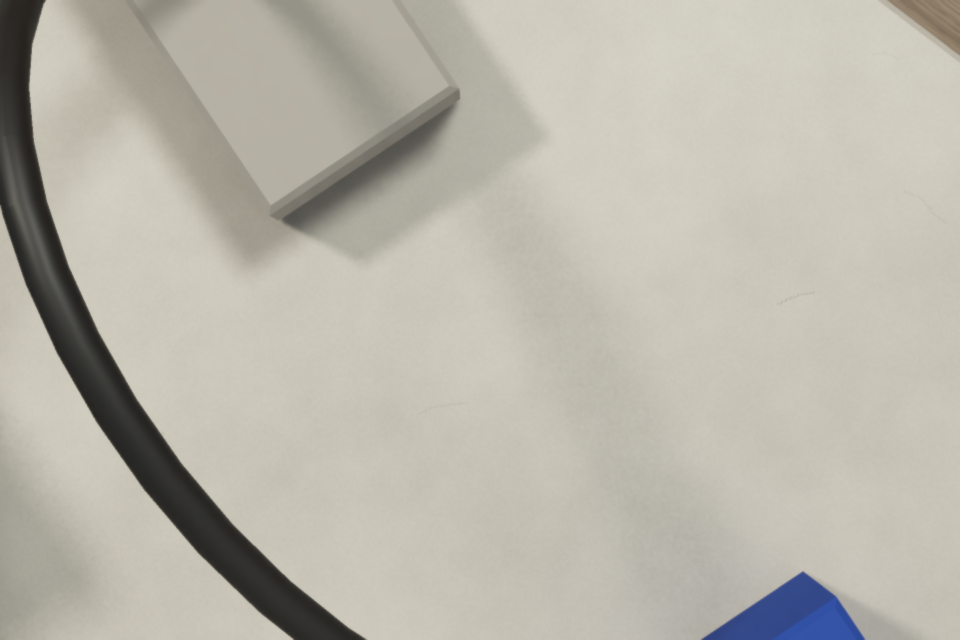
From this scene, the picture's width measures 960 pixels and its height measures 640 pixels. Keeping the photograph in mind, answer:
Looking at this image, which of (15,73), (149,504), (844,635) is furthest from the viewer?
(149,504)

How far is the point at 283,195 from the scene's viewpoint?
30.03 inches

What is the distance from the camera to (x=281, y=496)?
0.80 m

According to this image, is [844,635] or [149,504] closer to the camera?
[844,635]

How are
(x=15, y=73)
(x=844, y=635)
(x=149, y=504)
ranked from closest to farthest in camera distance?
(x=15, y=73) → (x=844, y=635) → (x=149, y=504)

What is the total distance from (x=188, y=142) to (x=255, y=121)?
0.150ft

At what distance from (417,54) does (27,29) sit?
6.74 inches

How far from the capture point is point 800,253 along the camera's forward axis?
80.2 cm

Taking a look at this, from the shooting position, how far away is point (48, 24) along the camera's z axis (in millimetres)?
803

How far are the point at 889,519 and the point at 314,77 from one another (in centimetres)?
20.7

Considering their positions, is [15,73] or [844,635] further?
[844,635]

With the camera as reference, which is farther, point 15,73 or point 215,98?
point 215,98

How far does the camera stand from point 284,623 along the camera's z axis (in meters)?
0.61

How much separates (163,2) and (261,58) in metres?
0.03

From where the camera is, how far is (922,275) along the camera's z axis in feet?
2.63

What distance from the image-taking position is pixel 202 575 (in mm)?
802

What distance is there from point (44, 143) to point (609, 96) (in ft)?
0.53

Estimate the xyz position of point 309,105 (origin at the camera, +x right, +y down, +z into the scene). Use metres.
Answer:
(-0.046, -0.058, 0.763)

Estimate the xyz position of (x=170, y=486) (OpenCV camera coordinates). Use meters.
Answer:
(-0.065, 0.035, 0.596)

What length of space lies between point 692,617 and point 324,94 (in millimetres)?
183

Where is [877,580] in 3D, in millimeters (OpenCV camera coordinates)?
(113, 74, 802)

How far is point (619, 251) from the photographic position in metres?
0.80

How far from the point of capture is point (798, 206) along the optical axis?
31.60 inches
